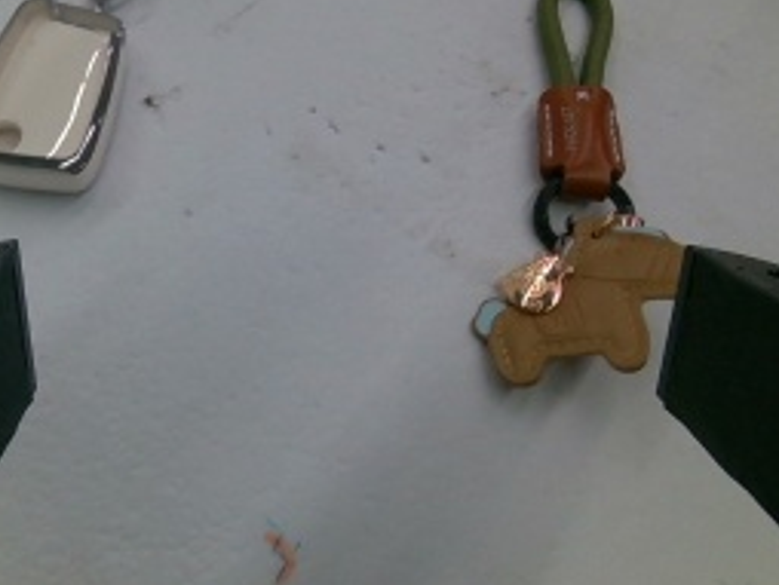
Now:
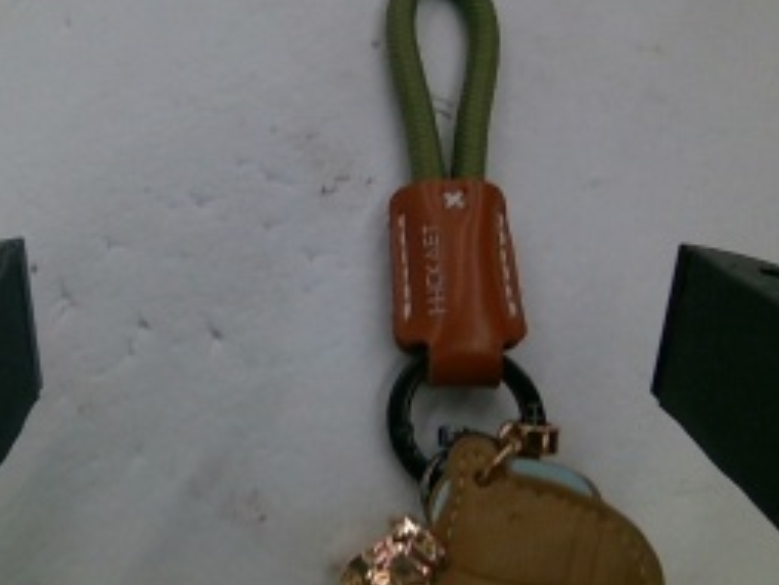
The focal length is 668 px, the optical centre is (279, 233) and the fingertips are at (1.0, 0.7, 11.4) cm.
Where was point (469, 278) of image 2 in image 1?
[592, 139]
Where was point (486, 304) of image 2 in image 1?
[601, 151]
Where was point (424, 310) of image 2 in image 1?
[563, 149]
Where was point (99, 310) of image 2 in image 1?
[353, 136]
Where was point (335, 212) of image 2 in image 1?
[500, 107]
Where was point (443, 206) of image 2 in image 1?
[575, 98]
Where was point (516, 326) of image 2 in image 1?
[620, 166]
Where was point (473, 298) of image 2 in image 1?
[594, 146]
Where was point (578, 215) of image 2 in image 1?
[661, 129]
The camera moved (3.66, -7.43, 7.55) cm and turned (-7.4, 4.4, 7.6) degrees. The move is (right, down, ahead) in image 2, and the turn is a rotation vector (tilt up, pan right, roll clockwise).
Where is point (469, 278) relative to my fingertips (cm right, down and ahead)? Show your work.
In image 1: (592, 139)
Lens distortion: small
With the camera's turn undone = (592, 139) rotated by (7.4, -4.4, -7.6) degrees = (519, 16)
Disparity in y = 16 - 278 = -262 px
Pixels from centre = 16 - 233 = -217 px
Depth = (focal length * move down - pixels from centre * move ahead) / disparity = (668 * (-7.43) - (-217) * 7.55) / (-262) = (-4963.24 - (-1638.35)) / (-262) = -3324.89 / (-262) = 12.7 cm
Right of the camera = (x - centre x) * depth / focal length = (469 - 279) * 12.7 / 668 = 3.6 cm
Down from the camera = (y - centre y) * depth / focal length = (278 - 233) * 12.7 / 668 = 0.9 cm
Offset = (right, down, depth) - fingertips = (3.6, 0.9, 12.7) - (1.0, 0.7, 11.4) = (2.6, 0.2, 1.3) cm
Is that point where the fingertips would close? maybe
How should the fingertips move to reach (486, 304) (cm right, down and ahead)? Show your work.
In image 1: (601, 151)
Lens distortion: small
With the camera's turn undone = (601, 151) rotated by (7.4, -4.4, -7.6) degrees = (529, 27)
Disparity in y = 27 - 304 = -277 px
Pixels from centre = 27 - 233 = -206 px
Depth = (focal length * move down - pixels from centre * move ahead) / disparity = (668 * (-7.43) - (-206) * 7.55) / (-277) = (-4963.24 - (-1555.3)) / (-277) = -3407.94 / (-277) = 12.3 cm
Right of the camera = (x - centre x) * depth / focal length = (486 - 279) * 12.3 / 668 = 3.8 cm
Down from the camera = (y - centre y) * depth / focal length = (304 - 233) * 12.3 / 668 = 1.3 cm
Offset = (right, down, depth) - fingertips = (3.8, 1.3, 12.3) - (1.0, 0.7, 11.4) = (2.8, 0.6, 0.9) cm
Is that point where the fingertips would close? maybe
